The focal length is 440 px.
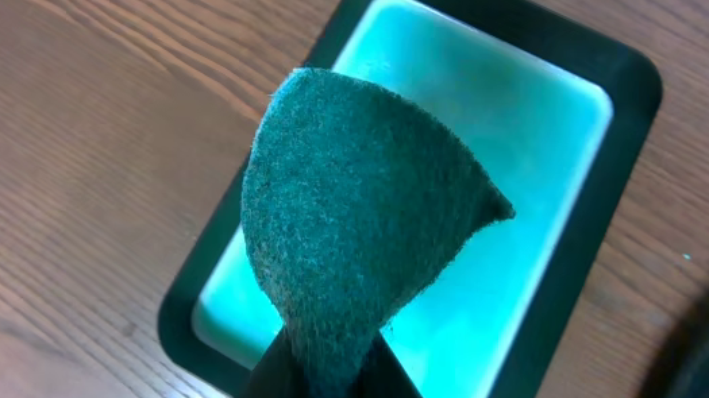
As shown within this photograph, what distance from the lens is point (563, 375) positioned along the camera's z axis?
10.30 inches

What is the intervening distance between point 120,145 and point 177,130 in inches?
1.49

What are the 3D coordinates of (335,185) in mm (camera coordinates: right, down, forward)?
(-4, -2, 80)

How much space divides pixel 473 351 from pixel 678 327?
125 mm

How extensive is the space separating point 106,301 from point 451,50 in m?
0.268

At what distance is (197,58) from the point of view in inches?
11.22

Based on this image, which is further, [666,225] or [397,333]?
[666,225]

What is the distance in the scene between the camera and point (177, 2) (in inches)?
11.48

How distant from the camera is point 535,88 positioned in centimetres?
28.5

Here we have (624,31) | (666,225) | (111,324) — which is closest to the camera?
(111,324)

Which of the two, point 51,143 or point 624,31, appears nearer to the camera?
point 51,143

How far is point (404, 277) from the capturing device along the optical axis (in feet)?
0.258

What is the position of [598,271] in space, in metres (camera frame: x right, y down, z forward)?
(0.147, 0.044, 0.273)

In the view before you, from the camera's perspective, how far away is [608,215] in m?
0.261

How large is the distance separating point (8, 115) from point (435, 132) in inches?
12.18

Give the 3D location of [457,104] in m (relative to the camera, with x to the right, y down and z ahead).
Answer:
(0.065, -0.060, 0.282)

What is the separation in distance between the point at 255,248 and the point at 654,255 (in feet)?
0.920

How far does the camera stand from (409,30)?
0.947ft

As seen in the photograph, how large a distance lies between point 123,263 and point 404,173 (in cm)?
23.7

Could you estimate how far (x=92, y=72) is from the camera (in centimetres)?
28.0

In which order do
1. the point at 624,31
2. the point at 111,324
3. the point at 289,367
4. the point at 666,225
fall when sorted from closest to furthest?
the point at 289,367 → the point at 111,324 → the point at 666,225 → the point at 624,31

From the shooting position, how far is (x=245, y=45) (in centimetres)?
28.8
